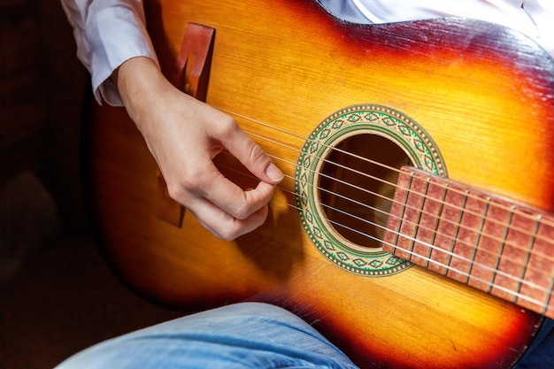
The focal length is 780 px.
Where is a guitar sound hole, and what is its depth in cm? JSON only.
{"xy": [360, 187], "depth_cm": 62.3}
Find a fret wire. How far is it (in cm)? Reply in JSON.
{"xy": [479, 235], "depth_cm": 50.1}
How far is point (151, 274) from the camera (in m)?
0.670
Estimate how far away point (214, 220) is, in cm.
56.6
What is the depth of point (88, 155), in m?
0.687
